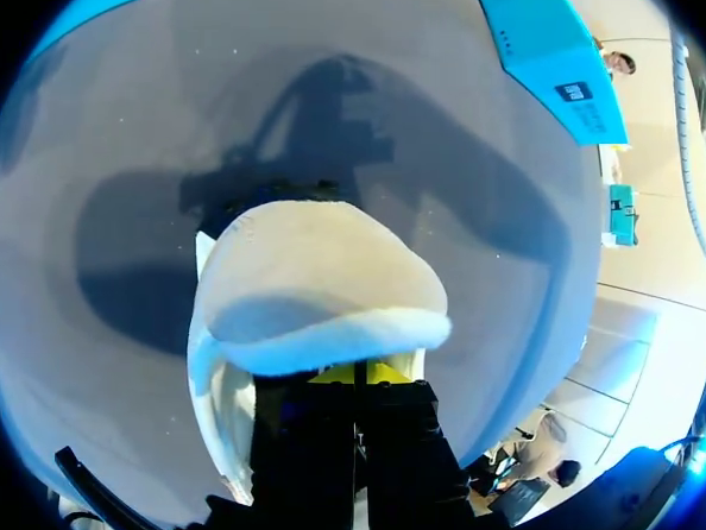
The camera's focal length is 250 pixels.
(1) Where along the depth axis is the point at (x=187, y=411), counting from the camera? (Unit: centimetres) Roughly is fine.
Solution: 13
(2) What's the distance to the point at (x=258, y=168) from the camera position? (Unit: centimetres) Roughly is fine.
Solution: 13
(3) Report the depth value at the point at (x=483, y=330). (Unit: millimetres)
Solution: 238
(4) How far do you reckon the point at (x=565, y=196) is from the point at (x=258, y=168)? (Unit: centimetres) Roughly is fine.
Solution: 46
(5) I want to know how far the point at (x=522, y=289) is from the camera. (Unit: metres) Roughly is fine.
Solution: 0.26
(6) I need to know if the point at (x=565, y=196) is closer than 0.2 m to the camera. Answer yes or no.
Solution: no
